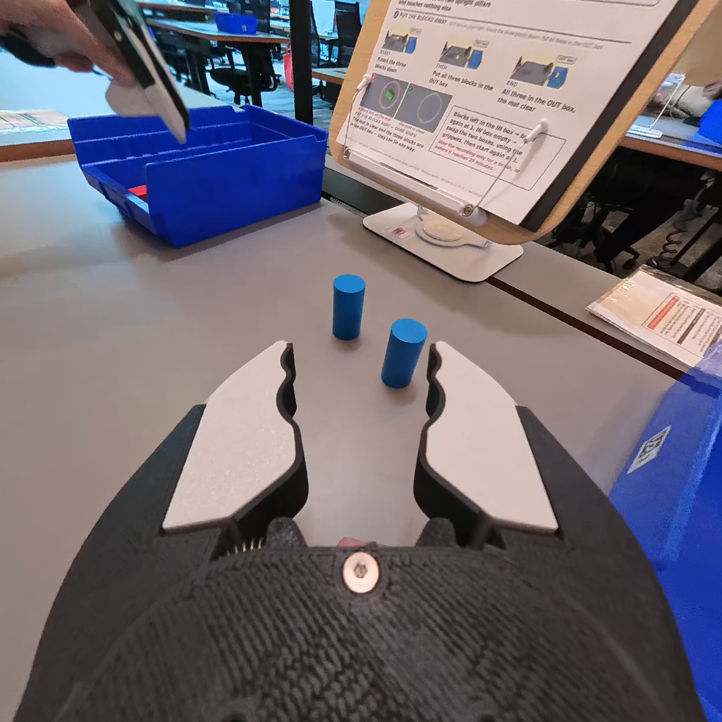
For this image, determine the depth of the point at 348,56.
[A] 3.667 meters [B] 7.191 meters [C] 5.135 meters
A

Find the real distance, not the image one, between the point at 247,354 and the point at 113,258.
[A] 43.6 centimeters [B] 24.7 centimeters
B

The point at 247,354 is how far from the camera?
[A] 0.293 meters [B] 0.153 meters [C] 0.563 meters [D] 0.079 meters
A

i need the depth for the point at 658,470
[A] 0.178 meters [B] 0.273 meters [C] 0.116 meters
A

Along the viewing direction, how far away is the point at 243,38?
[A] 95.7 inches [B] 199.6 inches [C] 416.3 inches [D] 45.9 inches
A

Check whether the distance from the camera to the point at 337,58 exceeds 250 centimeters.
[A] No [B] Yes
B

